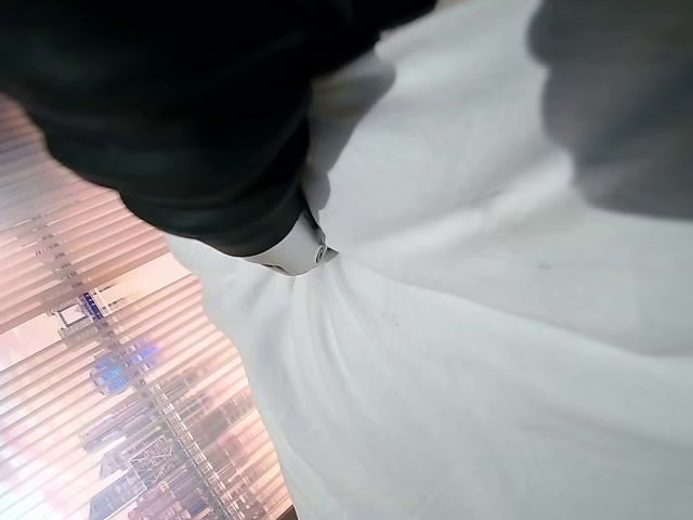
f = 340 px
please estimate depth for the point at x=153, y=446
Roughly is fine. 104 centimetres
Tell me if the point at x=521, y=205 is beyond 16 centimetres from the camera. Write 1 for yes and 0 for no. 0
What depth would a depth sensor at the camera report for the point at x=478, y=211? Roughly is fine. 8 centimetres
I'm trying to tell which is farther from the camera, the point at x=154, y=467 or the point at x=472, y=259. the point at x=154, y=467
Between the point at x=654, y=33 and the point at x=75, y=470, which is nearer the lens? the point at x=654, y=33
